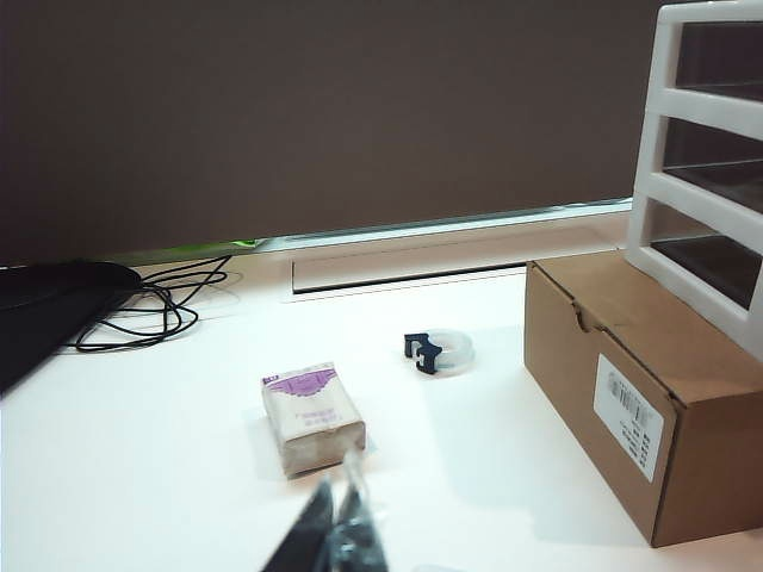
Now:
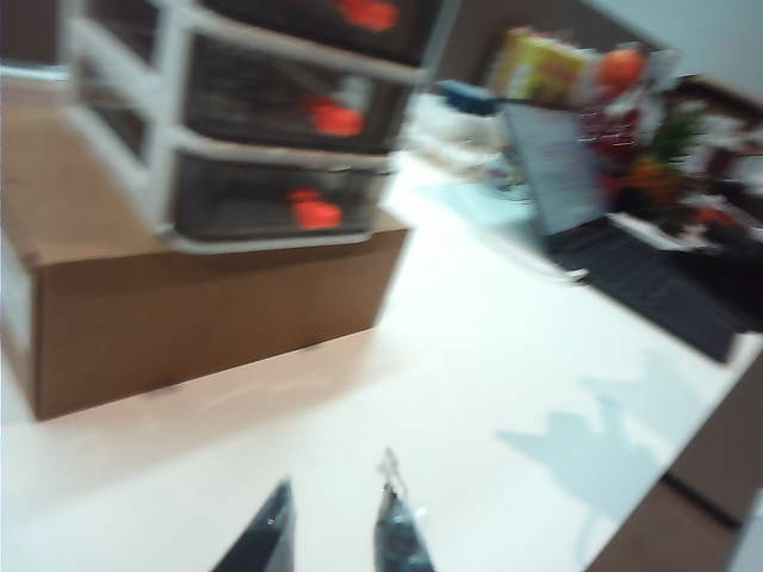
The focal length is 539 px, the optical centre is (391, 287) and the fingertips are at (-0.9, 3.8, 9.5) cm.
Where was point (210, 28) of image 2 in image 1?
out of view
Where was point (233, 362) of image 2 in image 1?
out of view
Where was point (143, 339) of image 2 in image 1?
[755, 474]
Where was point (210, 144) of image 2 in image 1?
out of view
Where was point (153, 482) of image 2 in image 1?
out of view
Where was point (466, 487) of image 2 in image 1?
out of view
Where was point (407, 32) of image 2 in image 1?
out of view
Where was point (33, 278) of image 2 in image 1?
[673, 414]
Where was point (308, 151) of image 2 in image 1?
out of view
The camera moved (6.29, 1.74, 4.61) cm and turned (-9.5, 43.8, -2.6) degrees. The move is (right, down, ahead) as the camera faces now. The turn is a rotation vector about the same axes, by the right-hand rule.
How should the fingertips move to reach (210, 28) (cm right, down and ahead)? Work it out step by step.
In image 1: out of view, so can't triangulate
Depth by eye ≈ 22.1 cm
Right of the camera = (x − centre x) × depth / focal length = (210 − 391) × 22.1 / 539 = -7.4 cm
Down from the camera = (y − centre y) × depth / focal length = (28 − 287) × 22.1 / 539 = -10.6 cm
From the fingertips = (right, down, depth) − fingertips = (-7.4, -10.6, 22.1) − (-0.9, 3.8, 9.5) = (-6.5, -14.4, 12.6) cm
Is that point where the fingertips would close? no
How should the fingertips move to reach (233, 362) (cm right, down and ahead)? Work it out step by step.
In image 1: out of view, so can't triangulate
Depth by eye ≈ 33.6 cm
Right of the camera = (x − centre x) × depth / focal length = (233 − 391) × 33.6 / 539 = -9.8 cm
Down from the camera = (y − centre y) × depth / focal length = (362 − 287) × 33.6 / 539 = 4.7 cm
From the fingertips = (right, down, depth) − fingertips = (-9.8, 4.7, 33.6) − (-0.9, 3.8, 9.5) = (-8.9, 0.9, 24.1) cm
Is that point where the fingertips would close? no
